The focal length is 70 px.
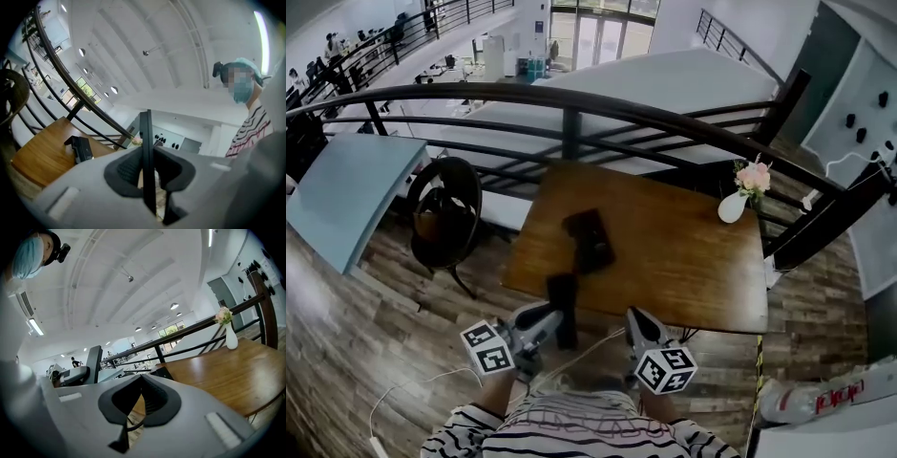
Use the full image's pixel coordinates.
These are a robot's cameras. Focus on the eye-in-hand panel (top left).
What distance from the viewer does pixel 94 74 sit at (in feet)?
14.42

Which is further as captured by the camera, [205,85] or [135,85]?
[135,85]

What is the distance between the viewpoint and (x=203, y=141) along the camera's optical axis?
2767 mm

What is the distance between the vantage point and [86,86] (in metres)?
4.38

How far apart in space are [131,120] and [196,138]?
381.5 centimetres

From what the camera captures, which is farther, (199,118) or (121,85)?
(121,85)

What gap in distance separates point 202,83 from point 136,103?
310.0cm

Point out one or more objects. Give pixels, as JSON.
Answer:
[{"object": "handset", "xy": [147, 156]}, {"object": "dark block", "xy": [80, 149]}]

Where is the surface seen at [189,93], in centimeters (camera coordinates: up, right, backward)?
(77.8, 162.2, -218.7)

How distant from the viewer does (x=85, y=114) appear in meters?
1.57

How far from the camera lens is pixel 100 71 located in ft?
14.04

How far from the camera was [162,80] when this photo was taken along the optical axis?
3.20 metres

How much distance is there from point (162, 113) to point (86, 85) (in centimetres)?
632.6

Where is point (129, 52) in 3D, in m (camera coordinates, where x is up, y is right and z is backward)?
(3.075, -0.770, -2.630)

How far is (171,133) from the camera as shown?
3.81m

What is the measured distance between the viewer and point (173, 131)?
3.69 m

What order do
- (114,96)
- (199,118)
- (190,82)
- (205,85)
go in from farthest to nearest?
(114,96)
(190,82)
(205,85)
(199,118)

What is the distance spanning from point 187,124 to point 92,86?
25.020ft
